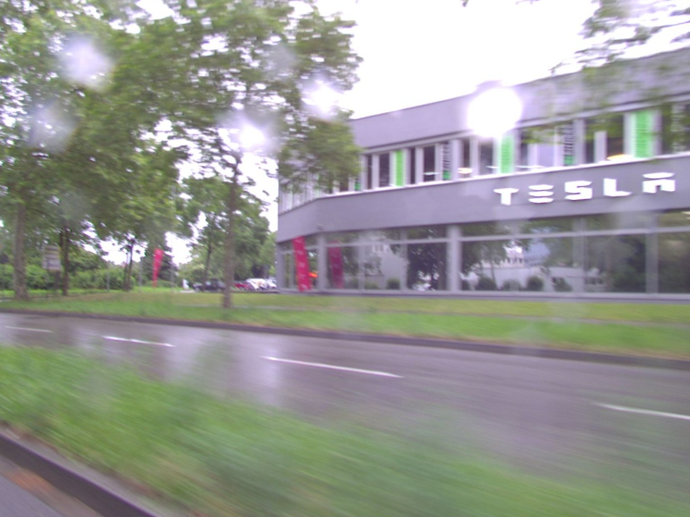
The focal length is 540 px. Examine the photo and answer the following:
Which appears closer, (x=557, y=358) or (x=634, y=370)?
(x=634, y=370)

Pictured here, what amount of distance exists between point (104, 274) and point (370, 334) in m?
58.6

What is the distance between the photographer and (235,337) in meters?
14.3

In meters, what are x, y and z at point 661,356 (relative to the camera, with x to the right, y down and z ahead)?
(5.10, 1.54, 8.57)

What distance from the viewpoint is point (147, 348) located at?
40.9 ft

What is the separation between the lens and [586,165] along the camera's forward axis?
19.8 meters

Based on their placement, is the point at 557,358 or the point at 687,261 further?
the point at 687,261

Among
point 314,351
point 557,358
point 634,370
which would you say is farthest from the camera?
point 314,351

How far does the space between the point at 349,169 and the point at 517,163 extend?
814 centimetres

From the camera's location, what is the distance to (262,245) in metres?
49.2

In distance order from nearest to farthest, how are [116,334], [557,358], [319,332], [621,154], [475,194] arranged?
[557,358]
[319,332]
[116,334]
[621,154]
[475,194]

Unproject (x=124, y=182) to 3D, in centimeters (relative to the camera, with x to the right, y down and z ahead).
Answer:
(-1158, -386, 2855)

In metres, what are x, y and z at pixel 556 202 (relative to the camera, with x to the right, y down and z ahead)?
(7.95, -2.04, 20.22)

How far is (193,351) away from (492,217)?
14.2 metres

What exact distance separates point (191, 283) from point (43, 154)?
5432 cm

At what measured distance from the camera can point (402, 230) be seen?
24.4 meters

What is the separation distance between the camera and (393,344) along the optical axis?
1160 cm

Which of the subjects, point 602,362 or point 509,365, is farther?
point 509,365

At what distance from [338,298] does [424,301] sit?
476cm

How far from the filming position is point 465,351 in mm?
10529

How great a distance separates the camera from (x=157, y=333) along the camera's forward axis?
15.9 m

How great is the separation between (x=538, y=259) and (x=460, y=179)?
4743 mm

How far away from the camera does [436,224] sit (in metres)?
23.2
